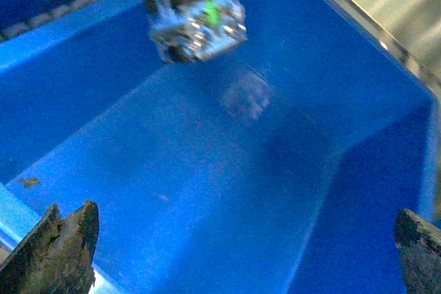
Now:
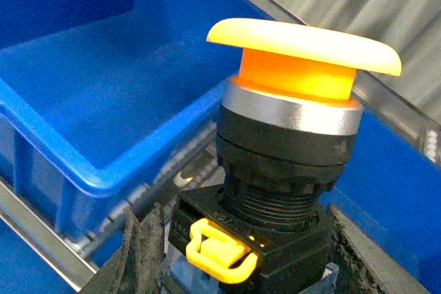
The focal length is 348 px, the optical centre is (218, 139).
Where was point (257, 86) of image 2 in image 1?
moved
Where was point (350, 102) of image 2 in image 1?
moved
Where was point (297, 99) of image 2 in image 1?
moved
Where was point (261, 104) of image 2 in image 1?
moved
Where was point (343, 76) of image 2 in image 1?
moved
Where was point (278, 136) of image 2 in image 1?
moved
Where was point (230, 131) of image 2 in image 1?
moved
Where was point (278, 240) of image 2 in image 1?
on the gripper
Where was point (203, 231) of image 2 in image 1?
moved
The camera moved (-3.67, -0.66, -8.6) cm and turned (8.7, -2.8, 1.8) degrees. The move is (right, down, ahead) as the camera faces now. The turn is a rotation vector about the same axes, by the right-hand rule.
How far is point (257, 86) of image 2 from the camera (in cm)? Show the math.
In image 1: it moved, so can't triangulate
Estimated depth ≈ 7.0 cm
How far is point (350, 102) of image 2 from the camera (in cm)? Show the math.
In image 1: it moved, so can't triangulate
Estimated depth ≈ 7.4 cm
